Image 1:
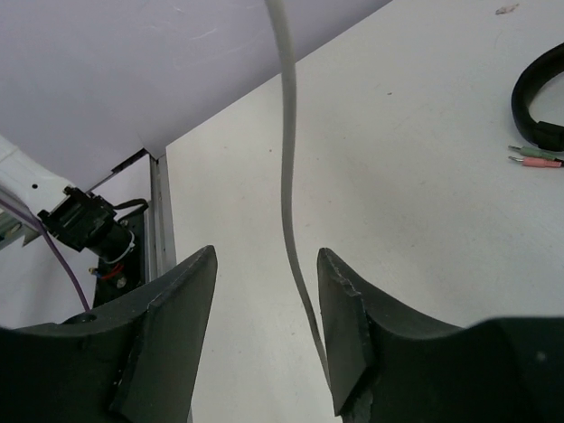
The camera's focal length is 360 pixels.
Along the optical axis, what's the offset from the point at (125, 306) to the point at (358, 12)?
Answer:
27.7 inches
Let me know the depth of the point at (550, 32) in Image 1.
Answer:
19.1 inches
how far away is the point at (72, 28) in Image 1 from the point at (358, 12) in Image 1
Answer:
23.0 inches
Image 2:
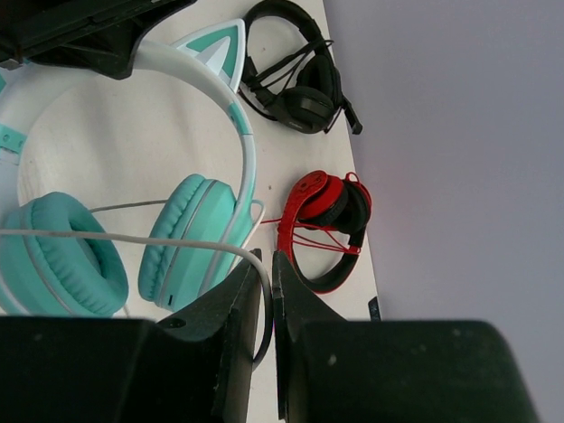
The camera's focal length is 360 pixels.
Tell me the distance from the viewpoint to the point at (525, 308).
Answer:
20.8 inches
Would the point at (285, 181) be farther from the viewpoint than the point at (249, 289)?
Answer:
Yes
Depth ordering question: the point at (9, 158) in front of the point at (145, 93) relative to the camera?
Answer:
Yes
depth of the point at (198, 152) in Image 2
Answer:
17.8 inches
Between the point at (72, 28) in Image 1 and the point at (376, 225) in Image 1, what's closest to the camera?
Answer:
The point at (376, 225) in Image 1
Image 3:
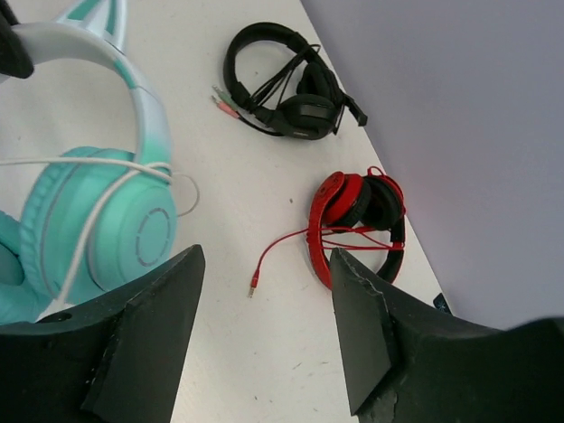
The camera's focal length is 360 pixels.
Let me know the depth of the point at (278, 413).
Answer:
17.2 inches
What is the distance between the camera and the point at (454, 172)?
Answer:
21.8 inches
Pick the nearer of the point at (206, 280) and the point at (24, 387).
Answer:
The point at (24, 387)
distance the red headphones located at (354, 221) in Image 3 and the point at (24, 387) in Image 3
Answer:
17.8 inches
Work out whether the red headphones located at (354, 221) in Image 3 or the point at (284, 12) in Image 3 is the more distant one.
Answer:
The point at (284, 12) in Image 3
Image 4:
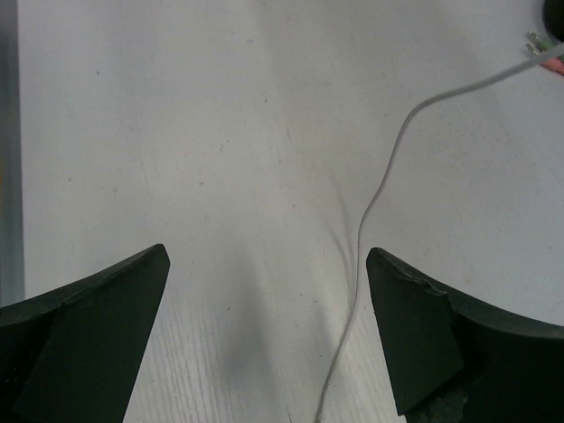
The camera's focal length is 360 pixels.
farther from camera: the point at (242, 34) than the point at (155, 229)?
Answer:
Yes
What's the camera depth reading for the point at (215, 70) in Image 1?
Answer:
30.7 inches
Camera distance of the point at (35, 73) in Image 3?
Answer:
15.5 inches
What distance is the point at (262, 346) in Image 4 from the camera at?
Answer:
8.9 inches
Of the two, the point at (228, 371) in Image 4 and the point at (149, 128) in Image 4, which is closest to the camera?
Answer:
The point at (228, 371) in Image 4
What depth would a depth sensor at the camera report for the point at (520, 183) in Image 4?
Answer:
10.5 inches
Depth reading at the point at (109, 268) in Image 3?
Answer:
6.9 inches
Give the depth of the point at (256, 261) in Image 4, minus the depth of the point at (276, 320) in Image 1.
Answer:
-5.9 inches
